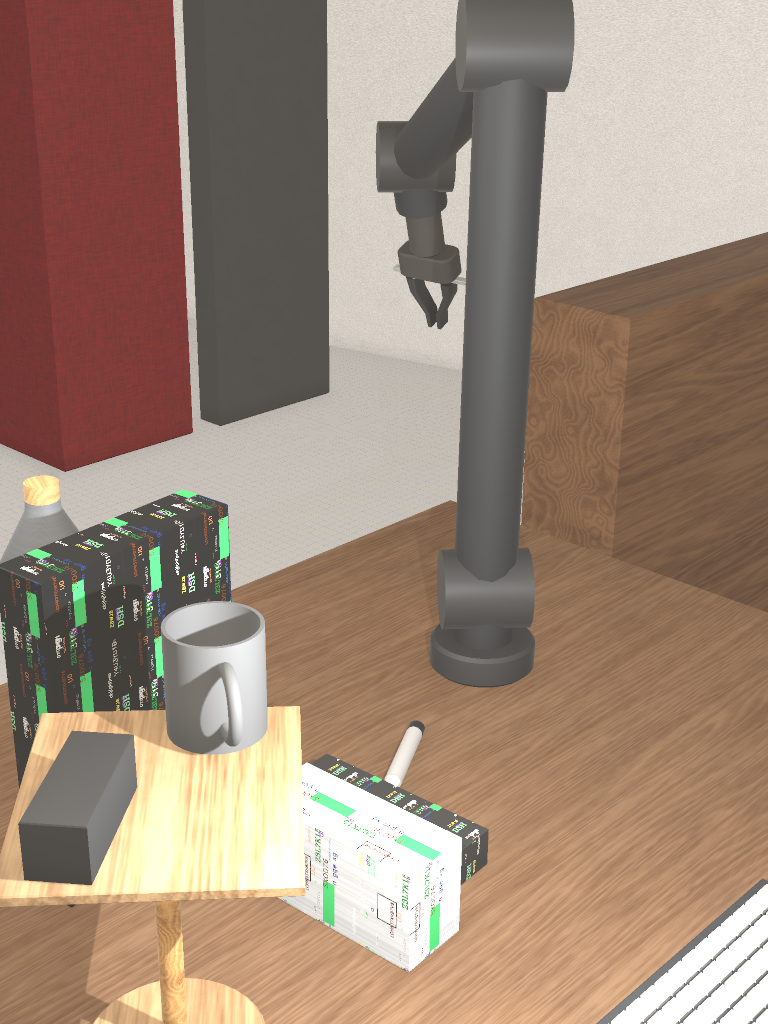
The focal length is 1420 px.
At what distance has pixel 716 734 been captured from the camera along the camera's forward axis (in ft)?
4.738

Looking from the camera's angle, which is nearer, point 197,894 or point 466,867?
point 197,894

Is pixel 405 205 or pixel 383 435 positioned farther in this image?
pixel 383 435

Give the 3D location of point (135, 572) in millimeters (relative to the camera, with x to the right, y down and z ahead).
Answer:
(-200, 49, 1146)

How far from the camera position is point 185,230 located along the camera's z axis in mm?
5175

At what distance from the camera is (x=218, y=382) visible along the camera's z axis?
413.0cm

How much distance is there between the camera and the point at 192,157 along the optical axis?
12.901 feet

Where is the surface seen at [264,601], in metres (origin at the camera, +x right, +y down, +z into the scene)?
(-0.144, 0.108, 1.715)

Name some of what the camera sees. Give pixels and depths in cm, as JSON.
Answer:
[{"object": "marker", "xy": [405, 753], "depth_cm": 137.7}, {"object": "box", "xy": [78, 808], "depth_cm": 86.1}]

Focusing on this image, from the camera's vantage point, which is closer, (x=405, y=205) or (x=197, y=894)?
(x=197, y=894)

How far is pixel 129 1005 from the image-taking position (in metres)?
1.067

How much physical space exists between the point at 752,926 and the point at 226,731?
0.474m

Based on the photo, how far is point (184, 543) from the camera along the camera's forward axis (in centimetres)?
118.4

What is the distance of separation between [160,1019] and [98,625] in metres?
0.302

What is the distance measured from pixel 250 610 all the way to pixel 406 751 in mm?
415

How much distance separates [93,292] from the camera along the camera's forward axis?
147.11 inches

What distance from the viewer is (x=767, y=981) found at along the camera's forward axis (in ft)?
3.558

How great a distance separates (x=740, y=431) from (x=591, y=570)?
87.2cm
